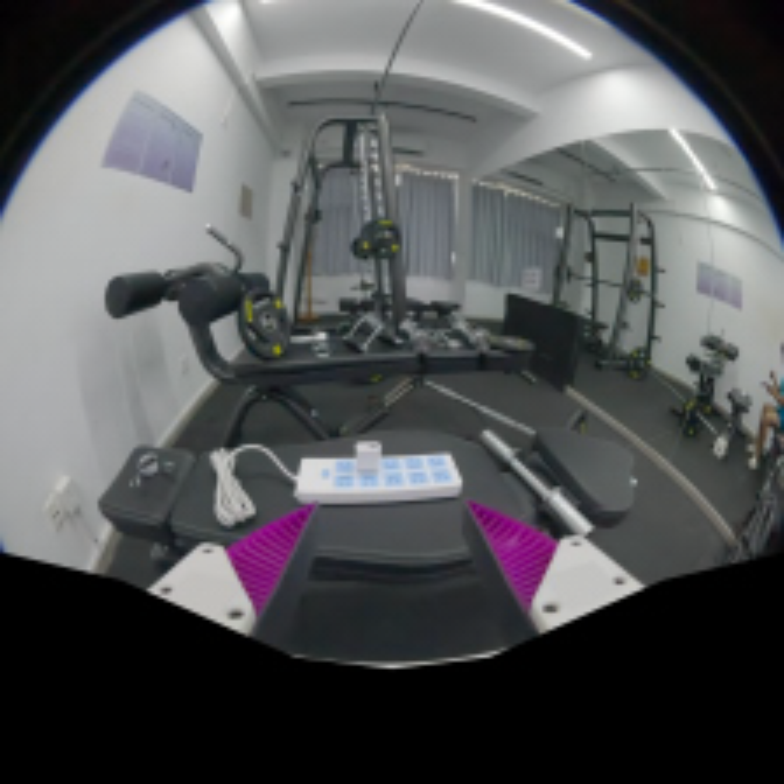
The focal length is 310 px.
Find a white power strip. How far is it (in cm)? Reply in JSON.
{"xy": [379, 477], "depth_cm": 53.7}
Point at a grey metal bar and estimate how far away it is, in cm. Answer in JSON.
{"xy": [533, 481], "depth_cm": 62.7}
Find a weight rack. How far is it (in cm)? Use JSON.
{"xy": [397, 274], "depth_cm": 227.5}
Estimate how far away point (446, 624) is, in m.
0.739
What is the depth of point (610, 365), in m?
3.123
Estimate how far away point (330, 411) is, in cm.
196.4
